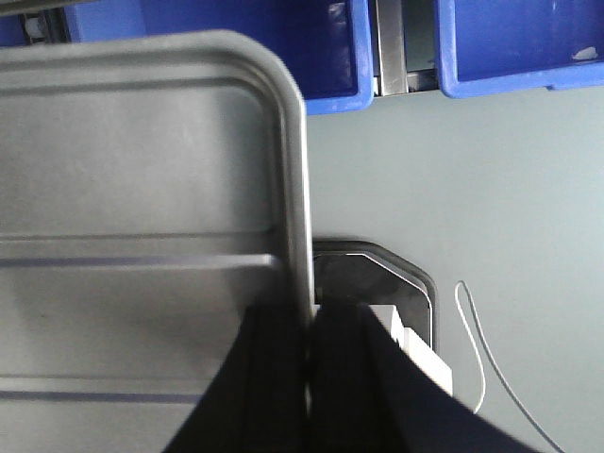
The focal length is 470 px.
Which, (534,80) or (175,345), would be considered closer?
(175,345)

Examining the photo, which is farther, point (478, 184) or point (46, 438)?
point (478, 184)

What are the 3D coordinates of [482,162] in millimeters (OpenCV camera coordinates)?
(358, -95, 922)

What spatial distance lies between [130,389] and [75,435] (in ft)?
0.085

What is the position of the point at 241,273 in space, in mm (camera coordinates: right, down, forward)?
(-14, 15, 112)

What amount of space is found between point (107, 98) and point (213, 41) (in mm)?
27

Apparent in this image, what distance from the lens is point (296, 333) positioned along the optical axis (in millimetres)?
88

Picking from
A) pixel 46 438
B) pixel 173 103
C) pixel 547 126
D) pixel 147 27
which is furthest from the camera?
pixel 547 126

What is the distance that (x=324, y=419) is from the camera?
77 mm

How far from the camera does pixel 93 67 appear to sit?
0.114 m

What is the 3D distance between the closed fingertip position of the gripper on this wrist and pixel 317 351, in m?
0.023

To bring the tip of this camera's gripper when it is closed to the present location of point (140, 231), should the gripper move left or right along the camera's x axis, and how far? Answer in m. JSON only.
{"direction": "left", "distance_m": 0.038}

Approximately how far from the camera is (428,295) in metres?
1.045

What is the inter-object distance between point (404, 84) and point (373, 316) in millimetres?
546

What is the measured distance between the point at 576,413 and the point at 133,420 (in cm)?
128.9

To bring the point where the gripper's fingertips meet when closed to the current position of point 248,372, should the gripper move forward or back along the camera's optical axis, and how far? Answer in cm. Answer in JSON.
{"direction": "back", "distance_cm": 4.4}

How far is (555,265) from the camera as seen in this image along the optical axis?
37.06 inches

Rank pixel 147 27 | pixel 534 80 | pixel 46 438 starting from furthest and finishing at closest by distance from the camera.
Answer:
pixel 147 27, pixel 534 80, pixel 46 438

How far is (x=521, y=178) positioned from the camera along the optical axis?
0.911 metres

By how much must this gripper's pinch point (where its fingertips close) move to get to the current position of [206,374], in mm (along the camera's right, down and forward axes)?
(-25, 12, 1)

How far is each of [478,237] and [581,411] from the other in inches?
22.29

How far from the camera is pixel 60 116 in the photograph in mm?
108

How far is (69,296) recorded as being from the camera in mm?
118

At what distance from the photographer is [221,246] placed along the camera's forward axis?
0.111 m

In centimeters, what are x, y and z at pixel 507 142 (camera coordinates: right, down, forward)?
(40.3, -13.5, 91.7)

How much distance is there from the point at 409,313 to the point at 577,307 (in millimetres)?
345
